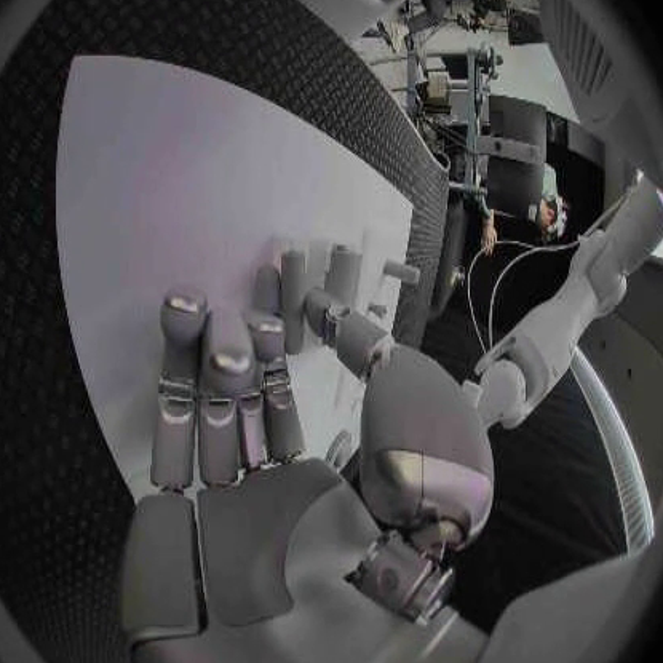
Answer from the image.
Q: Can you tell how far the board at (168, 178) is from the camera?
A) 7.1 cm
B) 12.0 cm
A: A)
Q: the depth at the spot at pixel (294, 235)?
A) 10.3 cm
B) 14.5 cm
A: B)
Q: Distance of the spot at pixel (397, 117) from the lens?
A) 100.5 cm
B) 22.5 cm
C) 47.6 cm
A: B)
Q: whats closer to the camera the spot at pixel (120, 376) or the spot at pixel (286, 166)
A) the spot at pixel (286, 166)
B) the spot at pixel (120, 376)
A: B)
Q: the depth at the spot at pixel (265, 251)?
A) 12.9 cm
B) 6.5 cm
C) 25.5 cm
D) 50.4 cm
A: A)
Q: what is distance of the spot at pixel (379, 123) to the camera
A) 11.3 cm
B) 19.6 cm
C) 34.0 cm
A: B)
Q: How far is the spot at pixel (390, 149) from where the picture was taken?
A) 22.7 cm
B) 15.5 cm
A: A)
